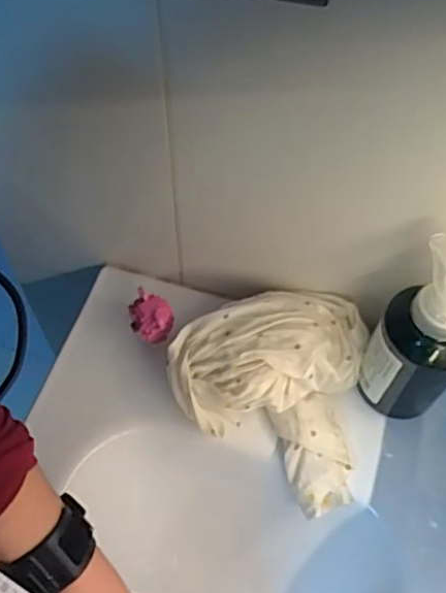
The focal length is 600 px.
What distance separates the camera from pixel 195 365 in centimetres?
52.6

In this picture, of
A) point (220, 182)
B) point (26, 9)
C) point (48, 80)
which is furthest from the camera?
point (220, 182)

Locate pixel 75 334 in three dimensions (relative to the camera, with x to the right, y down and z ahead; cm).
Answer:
(-15.3, 3.9, 62.4)

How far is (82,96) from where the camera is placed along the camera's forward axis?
0.451 metres

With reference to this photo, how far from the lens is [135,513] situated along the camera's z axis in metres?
0.583

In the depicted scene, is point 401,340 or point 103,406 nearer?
point 401,340

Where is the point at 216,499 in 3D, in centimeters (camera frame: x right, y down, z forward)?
(-0.7, 18.8, 57.9)

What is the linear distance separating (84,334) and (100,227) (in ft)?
0.383

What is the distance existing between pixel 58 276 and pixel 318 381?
325 millimetres

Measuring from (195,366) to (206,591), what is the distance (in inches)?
8.79

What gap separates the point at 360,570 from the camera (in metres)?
0.565

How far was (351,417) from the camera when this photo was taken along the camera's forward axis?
57.2 centimetres

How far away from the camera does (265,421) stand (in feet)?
1.817

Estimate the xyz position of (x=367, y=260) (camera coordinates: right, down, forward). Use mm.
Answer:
(121, -31, 519)

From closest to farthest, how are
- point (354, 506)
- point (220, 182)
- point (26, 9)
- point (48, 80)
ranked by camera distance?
point (26, 9) < point (48, 80) < point (220, 182) < point (354, 506)

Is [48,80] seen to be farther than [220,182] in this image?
No

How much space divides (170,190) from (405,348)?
22.8 centimetres

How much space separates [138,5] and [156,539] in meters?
0.468

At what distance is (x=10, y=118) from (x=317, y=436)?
0.376 m

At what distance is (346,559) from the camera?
56.8 centimetres

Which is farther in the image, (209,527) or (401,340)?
(209,527)

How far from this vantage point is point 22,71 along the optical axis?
44.9 centimetres

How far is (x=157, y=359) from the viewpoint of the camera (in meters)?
0.599
